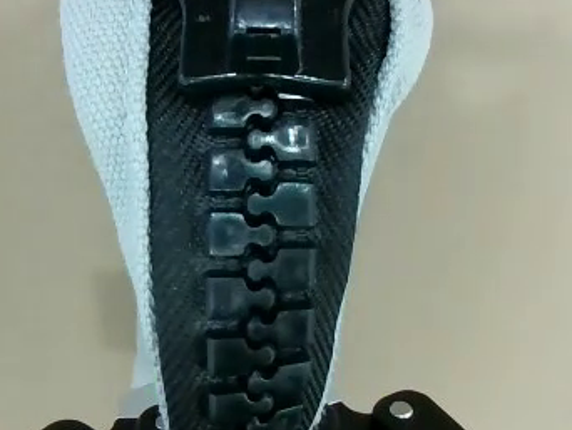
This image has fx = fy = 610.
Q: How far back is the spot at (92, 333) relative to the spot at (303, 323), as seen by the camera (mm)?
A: 105 millimetres
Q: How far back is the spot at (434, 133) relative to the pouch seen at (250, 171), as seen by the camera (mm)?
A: 88 millimetres
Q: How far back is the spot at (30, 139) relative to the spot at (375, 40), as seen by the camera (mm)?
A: 79 millimetres
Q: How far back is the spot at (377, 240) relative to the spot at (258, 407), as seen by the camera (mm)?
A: 95 millimetres
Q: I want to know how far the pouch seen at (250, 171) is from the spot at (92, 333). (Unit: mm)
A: 128 millimetres
